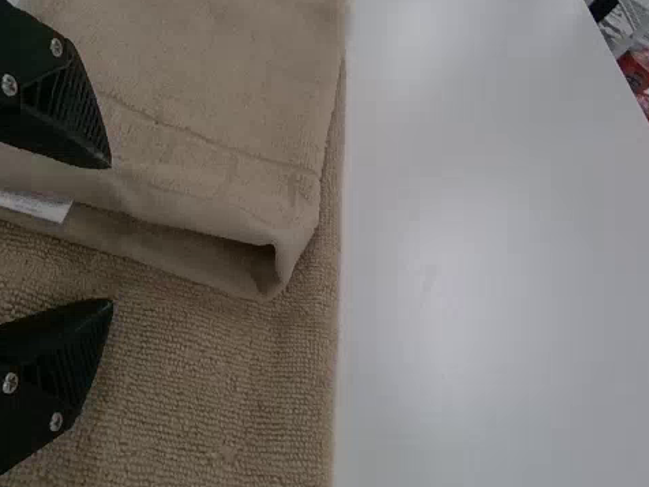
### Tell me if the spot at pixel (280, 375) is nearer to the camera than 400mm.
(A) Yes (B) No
(A)

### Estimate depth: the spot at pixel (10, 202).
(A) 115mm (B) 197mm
(B)

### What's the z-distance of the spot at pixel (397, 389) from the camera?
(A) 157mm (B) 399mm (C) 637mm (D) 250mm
(D)

